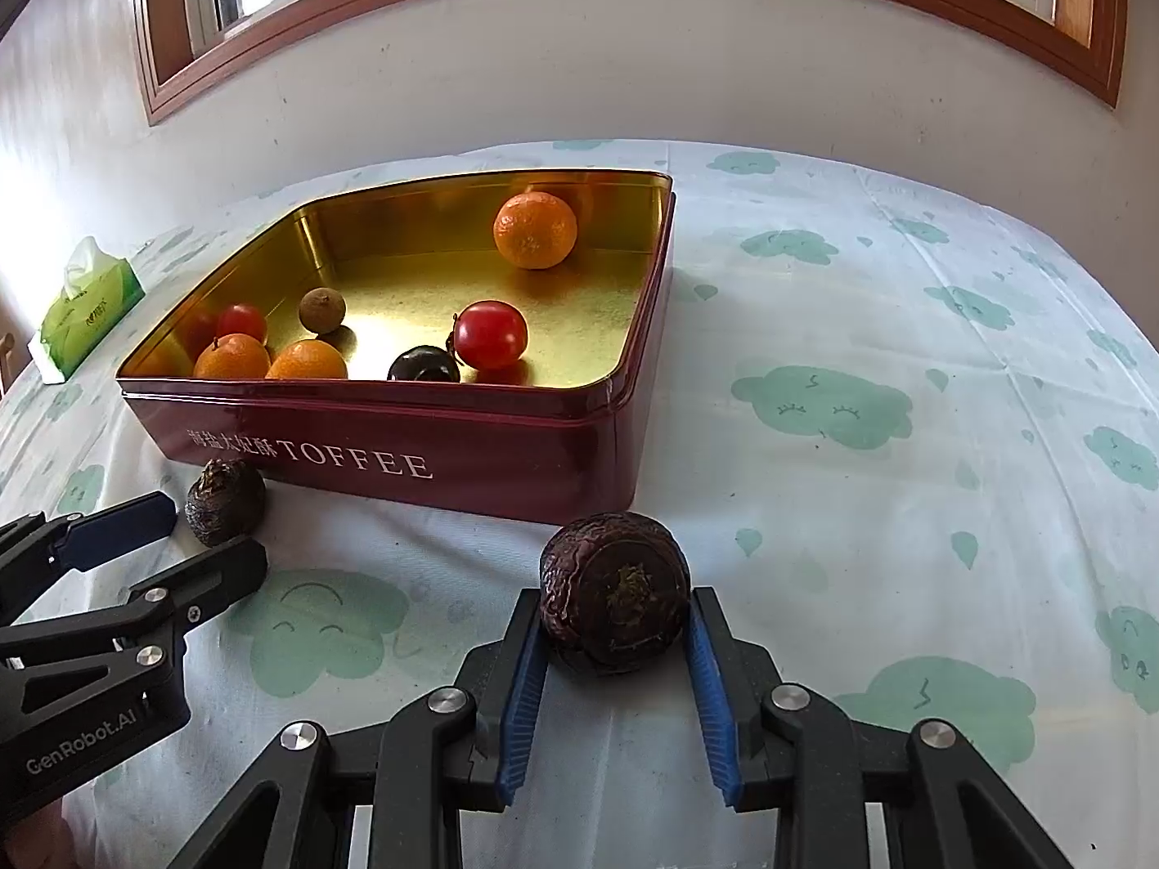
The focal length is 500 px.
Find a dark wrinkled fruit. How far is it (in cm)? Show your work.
Position in the image: (616, 580)
Edges: (615, 513), (615, 673)
Size in the image = 673 − 513 = 160 px
Actual size ≈ 3.6 cm
Distance from the camera = focal length × actual size ÷ size in the image = 500 × 3.6 ÷ 160 = 11.2 cm
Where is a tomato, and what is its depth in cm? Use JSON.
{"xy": [488, 336], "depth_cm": 17.7}
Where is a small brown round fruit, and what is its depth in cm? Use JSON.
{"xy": [321, 306], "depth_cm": 20.6}
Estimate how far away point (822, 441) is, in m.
0.166
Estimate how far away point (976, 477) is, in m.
0.155
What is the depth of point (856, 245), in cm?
27.7
